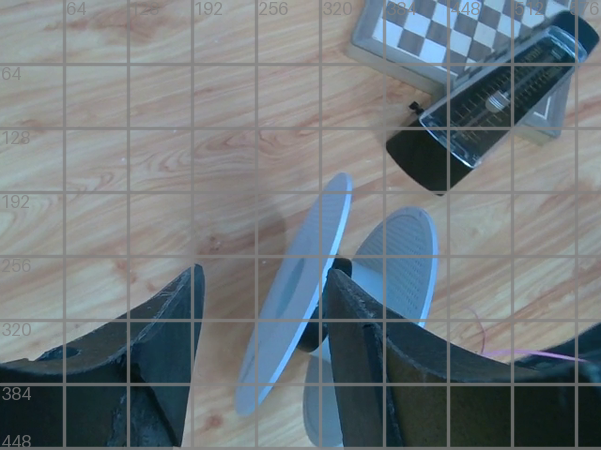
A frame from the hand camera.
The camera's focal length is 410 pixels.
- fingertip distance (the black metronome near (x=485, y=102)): 322 mm
